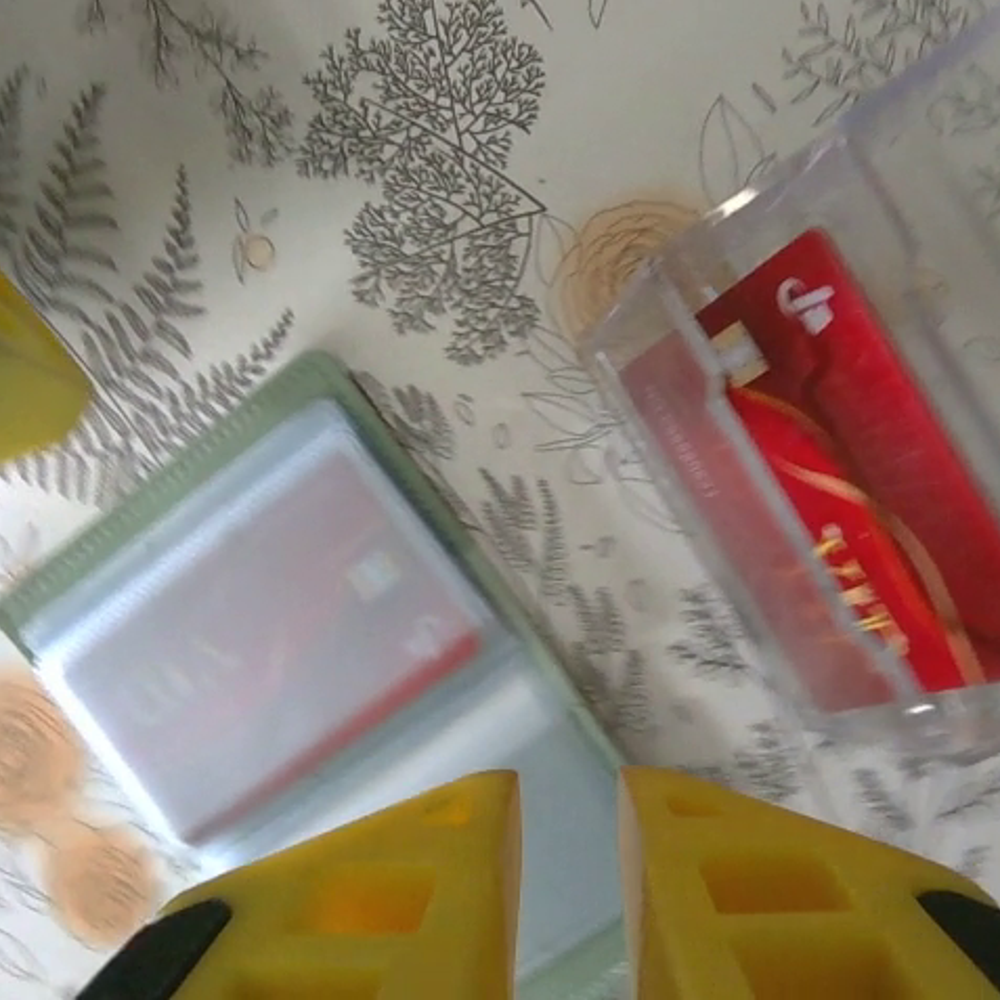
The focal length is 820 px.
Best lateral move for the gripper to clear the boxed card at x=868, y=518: left.
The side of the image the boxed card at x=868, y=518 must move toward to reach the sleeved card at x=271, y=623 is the left.
